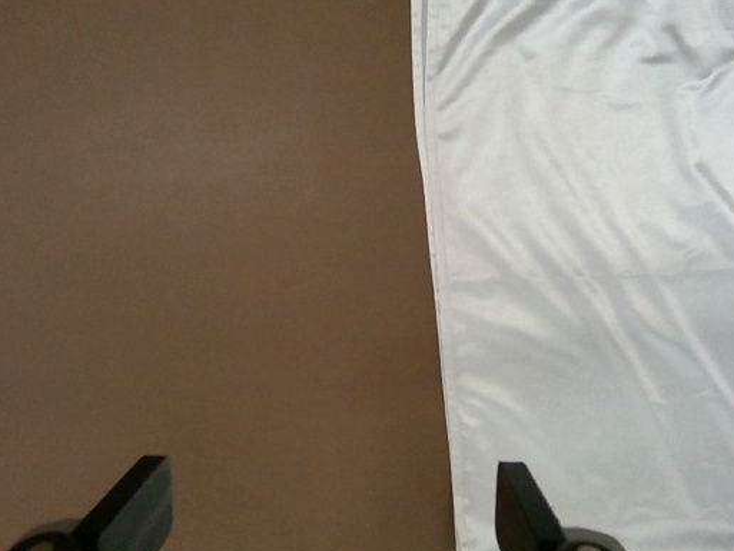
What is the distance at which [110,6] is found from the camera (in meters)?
0.570

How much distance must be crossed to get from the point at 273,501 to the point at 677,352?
487 mm

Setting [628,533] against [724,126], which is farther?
[628,533]

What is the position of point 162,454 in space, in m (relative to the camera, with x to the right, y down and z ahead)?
(-0.235, 0.206, 0.635)

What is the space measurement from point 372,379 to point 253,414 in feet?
0.461

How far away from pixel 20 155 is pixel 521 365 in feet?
1.932

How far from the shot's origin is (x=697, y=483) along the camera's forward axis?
0.632 metres

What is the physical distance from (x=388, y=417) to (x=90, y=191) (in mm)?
409

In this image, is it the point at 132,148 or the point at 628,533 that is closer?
the point at 132,148

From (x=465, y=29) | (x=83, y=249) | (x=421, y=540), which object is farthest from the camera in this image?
(x=421, y=540)

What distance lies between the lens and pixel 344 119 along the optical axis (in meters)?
0.582

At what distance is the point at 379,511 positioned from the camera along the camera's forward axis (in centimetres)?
64.1

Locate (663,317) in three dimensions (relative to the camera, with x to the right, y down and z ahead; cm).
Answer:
(32.5, 4.6, 60.5)

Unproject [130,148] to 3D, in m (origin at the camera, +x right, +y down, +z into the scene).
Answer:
(-0.251, -0.135, 0.589)

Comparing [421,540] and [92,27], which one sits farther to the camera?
[421,540]

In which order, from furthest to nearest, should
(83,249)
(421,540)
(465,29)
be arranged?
(421,540) → (83,249) → (465,29)

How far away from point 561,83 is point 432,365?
1.079ft

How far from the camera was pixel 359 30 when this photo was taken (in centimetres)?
57.0

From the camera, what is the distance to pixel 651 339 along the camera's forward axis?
0.608m

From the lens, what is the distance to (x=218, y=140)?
23.10 inches

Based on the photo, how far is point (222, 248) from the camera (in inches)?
23.71

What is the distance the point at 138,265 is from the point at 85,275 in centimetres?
6.1

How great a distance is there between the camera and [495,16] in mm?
563
